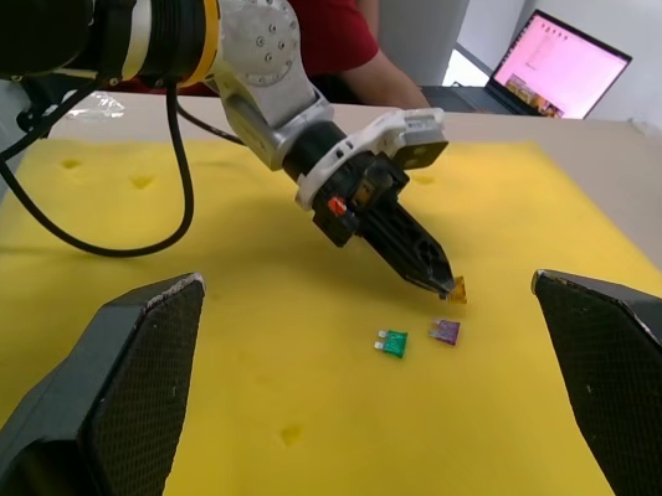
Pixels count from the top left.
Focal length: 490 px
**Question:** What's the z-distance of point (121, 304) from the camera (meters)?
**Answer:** 0.078 m

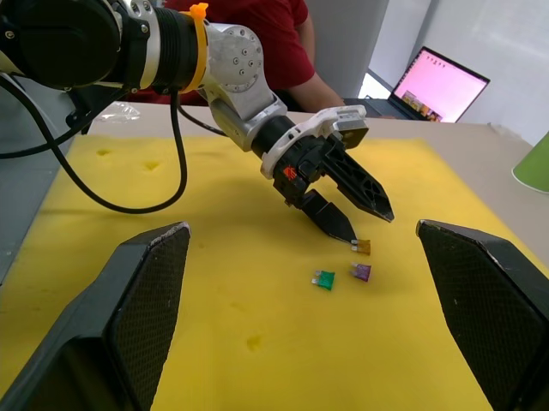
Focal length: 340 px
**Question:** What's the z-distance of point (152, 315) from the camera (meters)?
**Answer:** 0.072 m

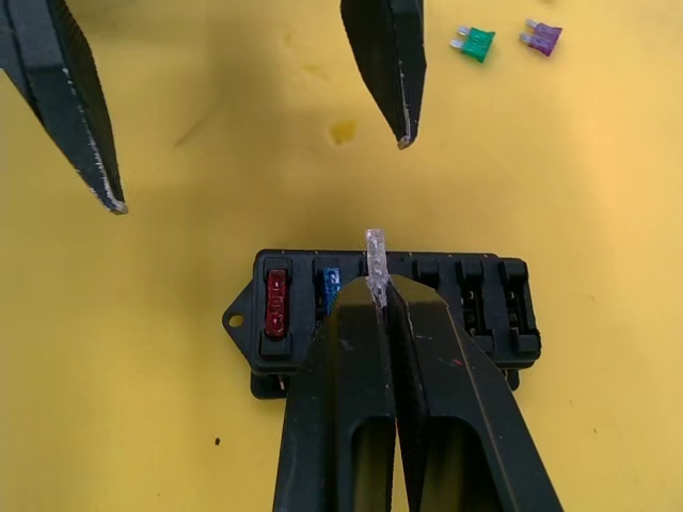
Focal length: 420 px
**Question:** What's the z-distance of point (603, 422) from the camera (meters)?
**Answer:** 0.148 m

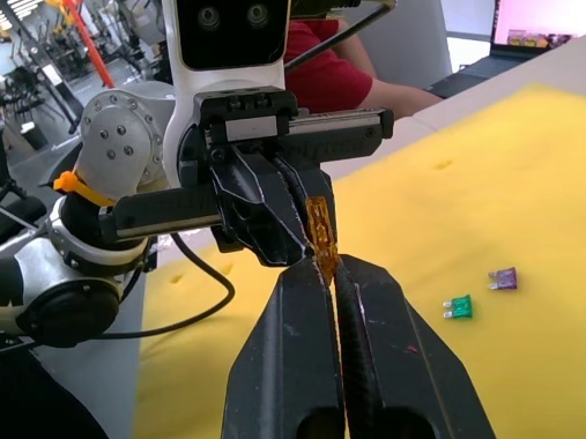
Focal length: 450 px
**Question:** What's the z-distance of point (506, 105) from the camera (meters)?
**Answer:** 0.521 m

